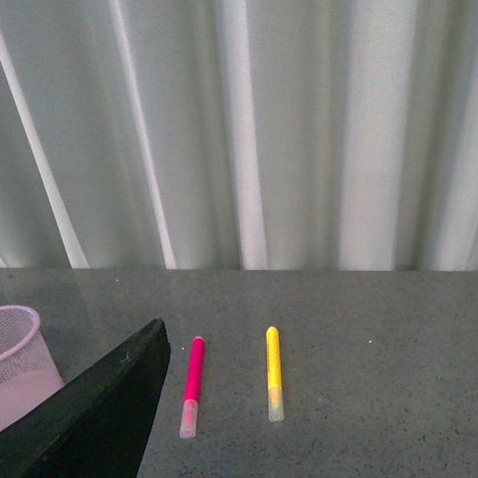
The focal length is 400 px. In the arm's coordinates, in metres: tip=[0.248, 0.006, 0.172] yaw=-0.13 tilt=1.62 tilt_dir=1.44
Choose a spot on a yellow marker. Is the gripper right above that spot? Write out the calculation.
Yellow marker: pixel (275, 383)
Going straight down, the gripper lands: below the picture
Gap right in the picture ≈ -0.035 m
Gap up in the picture ≈ 0.238 m
Picture right, in the arm's axes = (cos(yaw), sin(yaw)) = (cos(-0.13), sin(-0.13)) = (0.992, -0.130)
Picture up, in the arm's axes = (-sin(yaw), cos(yaw)) = (0.130, 0.992)
Move = gap right × picture right + gap up × picture up = -0.035 × (0.992, -0.130) + 0.238 × (0.130, 0.992) = (-0.004, 0.241) m
New position = tip + move = (0.248, 0.006) + (-0.004, 0.241) = (0.244, 0.247) m
Length of the move = √((-0.004)² + 0.241²) = 0.241 m
Lined up (within 0.02 m)? 0.241 ≥ 0.02, so no
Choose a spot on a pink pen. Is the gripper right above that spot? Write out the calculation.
Pink pen: pixel (197, 351)
Going straight down, the gripper lands: below the picture
Gap right in the picture ≈ -0.131 m
Gap up in the picture ≈ 0.287 m
Picture right, in the arm's axes = (cos(yaw), sin(yaw)) = (cos(-0.13), sin(-0.13)) = (0.992, -0.130)
Picture up, in the arm's axes = (-sin(yaw), cos(yaw)) = (0.130, 0.992)
Move = gap right × picture right + gap up × picture up = -0.131 × (0.992, -0.130) + 0.287 × (0.130, 0.992) = (-0.093, 0.302) m
New position = tip + move = (0.248, 0.006) + (-0.093, 0.302) = (0.155, 0.308) m
Length of the move = √((-0.093)² + 0.302²) = 0.316 m
Lined up (within 0.02 m)? 0.316 ≥ 0.02, so no
